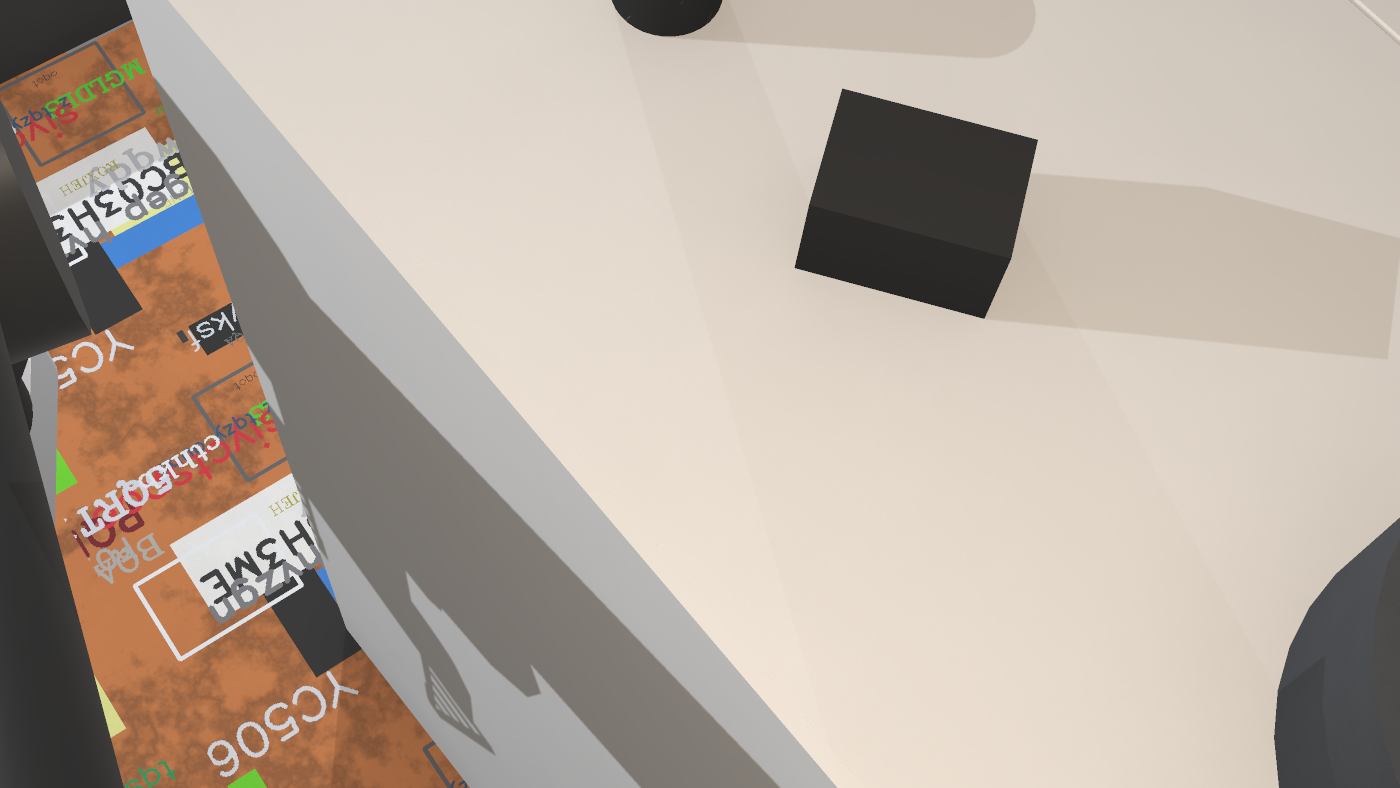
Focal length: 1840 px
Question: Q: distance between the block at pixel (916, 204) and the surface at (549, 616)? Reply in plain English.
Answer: It comes to 16.2 cm.

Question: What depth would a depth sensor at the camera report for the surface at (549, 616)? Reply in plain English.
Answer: Maybe 47.3 cm.

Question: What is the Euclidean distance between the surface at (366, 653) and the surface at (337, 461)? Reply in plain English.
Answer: It comes to 30.4 cm.

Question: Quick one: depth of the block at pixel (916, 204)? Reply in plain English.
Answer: I'd say 37.1 cm.

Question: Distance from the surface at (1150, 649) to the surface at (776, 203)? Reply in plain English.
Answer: Estimated: 12.2 cm.

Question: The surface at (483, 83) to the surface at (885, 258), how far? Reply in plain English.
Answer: About 9.9 cm.

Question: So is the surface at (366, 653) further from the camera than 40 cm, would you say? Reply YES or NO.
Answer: YES

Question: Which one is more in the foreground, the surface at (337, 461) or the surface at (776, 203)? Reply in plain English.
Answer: the surface at (776, 203)

